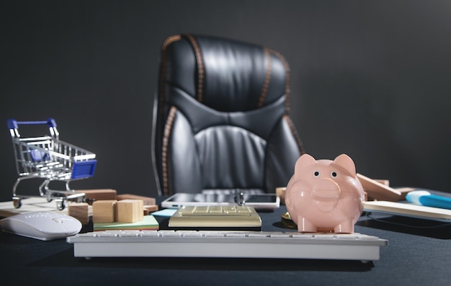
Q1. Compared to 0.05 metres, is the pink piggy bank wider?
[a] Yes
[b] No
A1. a

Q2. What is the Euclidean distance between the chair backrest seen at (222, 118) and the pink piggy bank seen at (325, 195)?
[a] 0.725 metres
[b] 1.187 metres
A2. b

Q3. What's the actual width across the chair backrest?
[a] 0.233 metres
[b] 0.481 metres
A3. b

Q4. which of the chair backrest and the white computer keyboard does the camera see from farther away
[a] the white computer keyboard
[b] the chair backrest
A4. b

